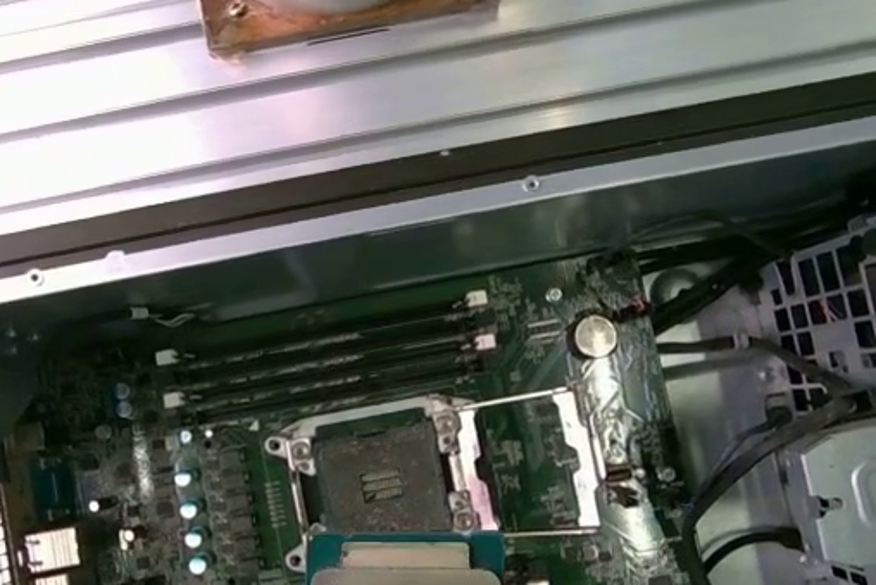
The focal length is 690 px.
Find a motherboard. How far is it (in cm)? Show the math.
Location: (492, 401)
Endpoints: (33, 548), (682, 474)
Size in pixels = √((682 − 33)² + (548 − 474)²) = 653 px
Actual size ≈ 30.0 cm
Depth = focal length × actual size ÷ size in pixels = 690 × 30.0 ÷ 653 = 31.7 cm
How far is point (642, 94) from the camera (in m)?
0.36
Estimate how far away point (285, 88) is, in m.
0.36
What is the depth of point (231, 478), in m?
0.32
